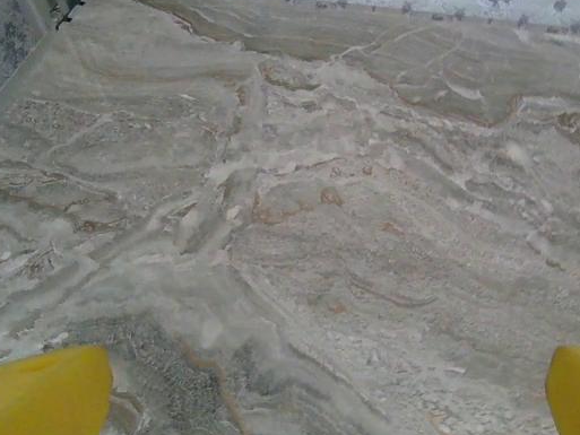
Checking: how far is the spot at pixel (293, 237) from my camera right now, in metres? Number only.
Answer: 0.263
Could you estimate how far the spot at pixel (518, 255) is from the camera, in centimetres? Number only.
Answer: 25.5
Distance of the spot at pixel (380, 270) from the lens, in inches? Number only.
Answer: 9.8
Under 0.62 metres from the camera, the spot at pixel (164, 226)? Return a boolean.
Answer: True
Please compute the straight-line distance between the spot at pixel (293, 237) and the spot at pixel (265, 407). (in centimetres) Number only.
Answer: 9.4
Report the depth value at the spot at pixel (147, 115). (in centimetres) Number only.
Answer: 32.2
